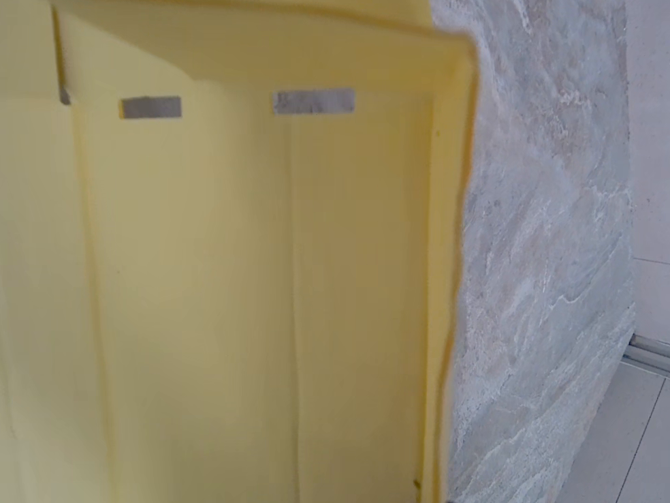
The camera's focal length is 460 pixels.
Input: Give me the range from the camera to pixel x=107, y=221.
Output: 13.8cm
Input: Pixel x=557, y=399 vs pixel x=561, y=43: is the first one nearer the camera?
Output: No
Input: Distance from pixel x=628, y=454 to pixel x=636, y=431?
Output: 3.3cm
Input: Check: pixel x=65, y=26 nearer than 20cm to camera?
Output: Yes
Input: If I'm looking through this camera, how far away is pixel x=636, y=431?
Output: 54.2cm
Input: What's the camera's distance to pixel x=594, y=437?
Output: 56.3cm
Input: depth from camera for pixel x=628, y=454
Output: 52.9cm
